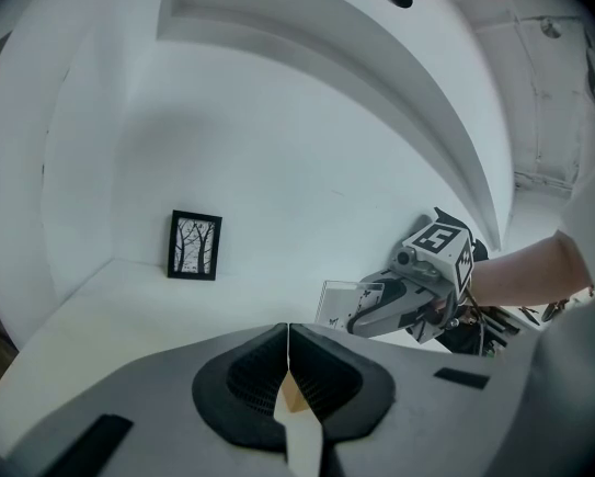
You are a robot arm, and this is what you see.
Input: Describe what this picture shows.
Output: A gripper's dark fingers point toward a white surface with a black-framed picture of bare trees, while a second hand-held gripper with square black-and-white markers is at a clear panel on the right.
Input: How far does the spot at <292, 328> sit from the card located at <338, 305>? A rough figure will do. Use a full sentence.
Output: The Euclidean distance from the card located at <338, 305> to the spot at <292, 328> measures 0.07 metres.
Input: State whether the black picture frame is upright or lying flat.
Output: upright
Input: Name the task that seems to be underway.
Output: handling a clear panel with grippers
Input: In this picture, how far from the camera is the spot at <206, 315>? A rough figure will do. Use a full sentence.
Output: The z-distance from the camera to the spot at <206, 315> is 0.26 metres.
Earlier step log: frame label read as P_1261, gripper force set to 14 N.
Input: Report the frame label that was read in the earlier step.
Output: P_1261
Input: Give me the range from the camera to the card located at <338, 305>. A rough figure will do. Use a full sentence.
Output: The estimated depth of the card located at <338, 305> from the camera is 0.16 metres.
